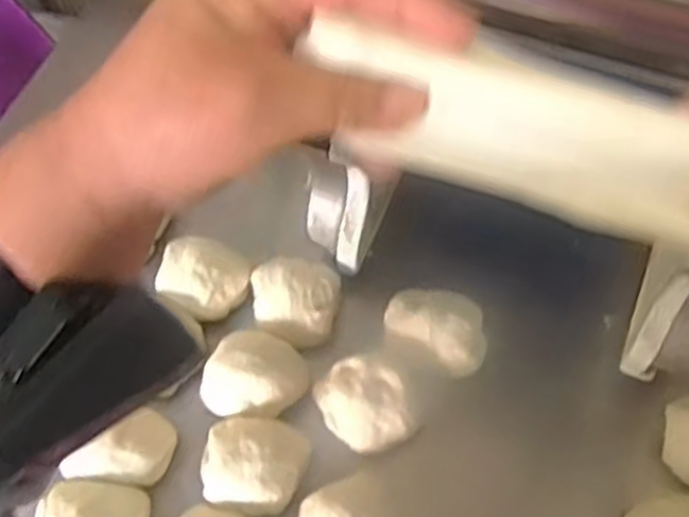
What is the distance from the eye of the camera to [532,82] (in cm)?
24.7

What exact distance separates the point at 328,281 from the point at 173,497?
0.618ft

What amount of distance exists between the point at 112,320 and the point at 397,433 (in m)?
0.32

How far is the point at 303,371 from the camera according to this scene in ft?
1.85

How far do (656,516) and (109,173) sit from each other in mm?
414

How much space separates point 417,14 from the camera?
0.24 metres

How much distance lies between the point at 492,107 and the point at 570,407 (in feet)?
1.33

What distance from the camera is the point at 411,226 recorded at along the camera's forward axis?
620mm

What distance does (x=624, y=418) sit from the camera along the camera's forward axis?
587 millimetres

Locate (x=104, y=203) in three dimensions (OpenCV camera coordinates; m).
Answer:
(-0.076, -0.017, 0.252)

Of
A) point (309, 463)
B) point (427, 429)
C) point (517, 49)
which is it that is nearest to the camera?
point (517, 49)

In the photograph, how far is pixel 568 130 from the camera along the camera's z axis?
246 mm

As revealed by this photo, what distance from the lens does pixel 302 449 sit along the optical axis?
532 mm

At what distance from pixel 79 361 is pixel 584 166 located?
0.557ft

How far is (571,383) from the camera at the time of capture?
604 mm

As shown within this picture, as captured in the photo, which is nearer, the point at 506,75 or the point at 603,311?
the point at 506,75

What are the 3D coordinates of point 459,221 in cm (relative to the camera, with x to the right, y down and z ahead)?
(8.9, -2.9, 61.8)

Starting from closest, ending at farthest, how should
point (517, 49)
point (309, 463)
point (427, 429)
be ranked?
point (517, 49) < point (309, 463) < point (427, 429)

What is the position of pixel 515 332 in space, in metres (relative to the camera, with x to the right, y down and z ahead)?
(0.132, 0.058, 0.618)

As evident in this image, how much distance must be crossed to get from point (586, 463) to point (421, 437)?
12.3 centimetres

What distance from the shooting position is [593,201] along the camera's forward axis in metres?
0.25

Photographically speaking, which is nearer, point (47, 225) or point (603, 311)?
point (47, 225)

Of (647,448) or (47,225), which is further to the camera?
(647,448)
